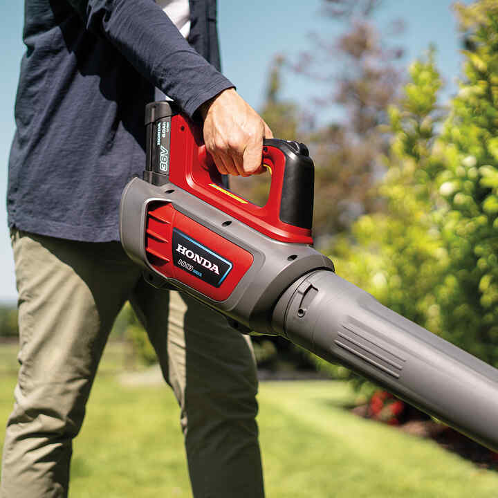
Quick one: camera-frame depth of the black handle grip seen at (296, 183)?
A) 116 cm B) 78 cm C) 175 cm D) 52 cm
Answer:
A
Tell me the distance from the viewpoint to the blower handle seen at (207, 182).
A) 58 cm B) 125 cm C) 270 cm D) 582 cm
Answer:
B
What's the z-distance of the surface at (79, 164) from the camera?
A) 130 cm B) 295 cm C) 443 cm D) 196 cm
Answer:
A
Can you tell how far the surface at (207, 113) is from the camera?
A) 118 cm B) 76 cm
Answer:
A
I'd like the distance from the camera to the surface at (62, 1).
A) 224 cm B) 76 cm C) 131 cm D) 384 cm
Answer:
C
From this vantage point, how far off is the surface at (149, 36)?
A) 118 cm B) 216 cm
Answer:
A
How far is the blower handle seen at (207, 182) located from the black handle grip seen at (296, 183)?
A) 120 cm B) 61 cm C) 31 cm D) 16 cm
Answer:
D
